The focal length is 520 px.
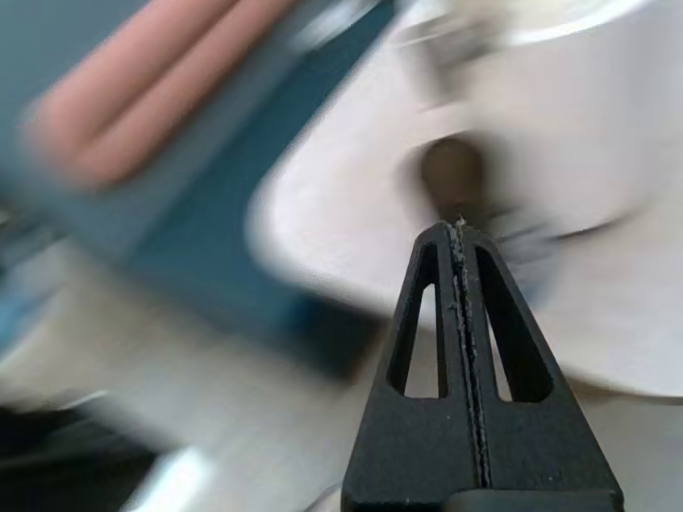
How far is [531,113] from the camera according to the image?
39.3 cm

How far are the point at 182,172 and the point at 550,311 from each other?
112.0 cm

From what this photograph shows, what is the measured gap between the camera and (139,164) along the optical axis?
1.27 metres

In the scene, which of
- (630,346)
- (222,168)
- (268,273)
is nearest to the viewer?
(630,346)

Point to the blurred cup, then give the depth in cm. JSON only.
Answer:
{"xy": [451, 171], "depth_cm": 41.4}

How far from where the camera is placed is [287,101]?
4.750 feet

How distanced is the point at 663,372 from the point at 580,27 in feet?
0.92

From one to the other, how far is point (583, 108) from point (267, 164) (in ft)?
3.29

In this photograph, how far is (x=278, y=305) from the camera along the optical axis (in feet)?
3.36

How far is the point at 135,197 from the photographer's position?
1.29 m

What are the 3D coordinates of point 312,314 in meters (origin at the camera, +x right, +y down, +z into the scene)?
(-0.057, 0.121, 1.077)

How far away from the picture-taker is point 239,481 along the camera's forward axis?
1.37m

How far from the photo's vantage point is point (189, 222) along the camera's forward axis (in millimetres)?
1292

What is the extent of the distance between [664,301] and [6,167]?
4.228ft

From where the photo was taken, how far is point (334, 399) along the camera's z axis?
137.9 centimetres

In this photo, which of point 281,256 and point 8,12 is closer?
point 281,256

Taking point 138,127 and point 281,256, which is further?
point 138,127

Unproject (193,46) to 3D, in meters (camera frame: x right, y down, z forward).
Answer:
(-0.353, -0.507, 1.314)
